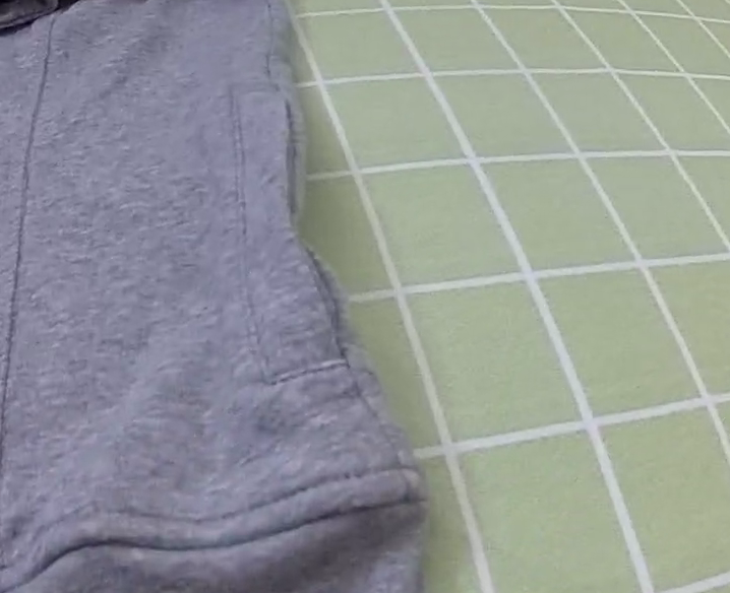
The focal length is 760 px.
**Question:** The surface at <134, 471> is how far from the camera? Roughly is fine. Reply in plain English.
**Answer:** The camera depth at the surface at <134, 471> is 151 mm.

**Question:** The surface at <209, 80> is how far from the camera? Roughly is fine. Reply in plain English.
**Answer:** The camera depth at the surface at <209, 80> is 245 mm.

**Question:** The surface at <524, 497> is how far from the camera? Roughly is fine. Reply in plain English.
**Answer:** The camera depth at the surface at <524, 497> is 172 mm.

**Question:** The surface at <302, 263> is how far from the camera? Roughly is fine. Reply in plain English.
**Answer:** The camera depth at the surface at <302, 263> is 186 mm.

